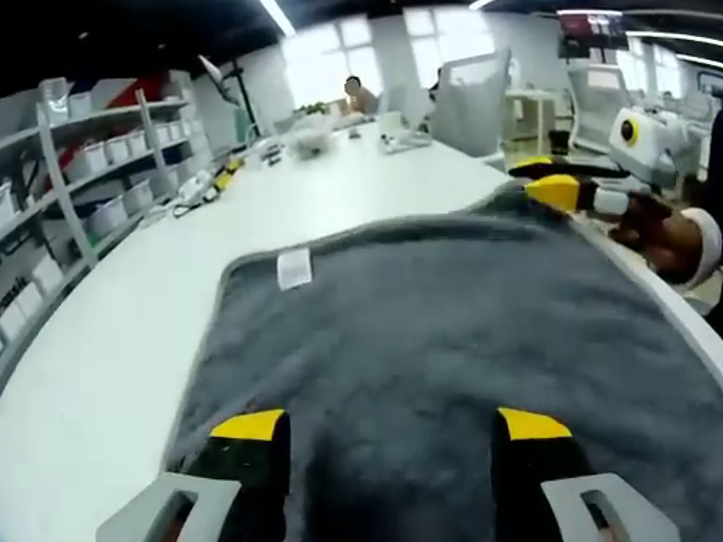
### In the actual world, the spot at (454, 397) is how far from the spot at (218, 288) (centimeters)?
~27.3 cm

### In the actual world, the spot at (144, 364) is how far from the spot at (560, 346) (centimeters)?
~34.0 cm

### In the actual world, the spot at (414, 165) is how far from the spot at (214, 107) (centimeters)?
~527.3 cm

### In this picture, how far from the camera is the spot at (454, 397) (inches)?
~5.3 in

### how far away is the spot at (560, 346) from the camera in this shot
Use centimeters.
~13.8 cm

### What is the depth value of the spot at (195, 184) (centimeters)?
~82.1 cm

